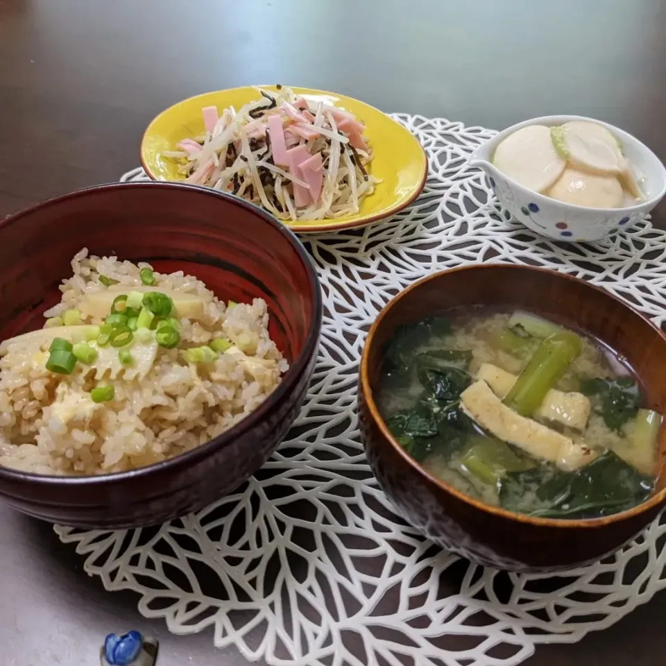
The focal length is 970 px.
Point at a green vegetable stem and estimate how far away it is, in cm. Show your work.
Position in the image: (543, 372)
Edges: (514, 409), (572, 332)
Size in the image = sqrt((572 - 514)**2 + (409 - 332)**2) = 96 px
Real size ~ 3.8 cm
Distance from the camera = focal length * real size / size in the image = 970 * 3.8 / 96 = 38.4 cm
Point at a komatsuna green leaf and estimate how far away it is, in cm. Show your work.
Position in the image: (577, 490)
Edges: (499, 497), (653, 483)
Size in the image = sqrt((653 - 499)**2 + (497 - 483)**2) = 155 px
Real size ~ 5.6 cm
Distance from the camera = focal length * real size / size in the image = 970 * 5.6 / 155 = 35.0 cm
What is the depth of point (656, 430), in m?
0.362
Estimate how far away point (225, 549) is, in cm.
35.6
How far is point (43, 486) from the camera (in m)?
0.307
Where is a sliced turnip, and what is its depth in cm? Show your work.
Position in the image: (588, 190)
Edges: (553, 185), (624, 195)
Size in the image = sqrt((624 - 553)**2 + (195 - 185)**2) = 72 px
Real size ~ 3.5 cm
Distance from the camera = focal length * real size / size in the image = 970 * 3.5 / 72 = 47.2 cm
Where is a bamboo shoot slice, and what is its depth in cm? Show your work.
Position in the image: (109, 294)
Edges: (82, 300), (202, 302)
Size in the image = sqrt((202 - 82)**2 + (302 - 300)**2) = 120 px
Real size ~ 4.9 cm
Distance from the camera = focal length * real size / size in the image = 970 * 4.9 / 120 = 39.6 cm
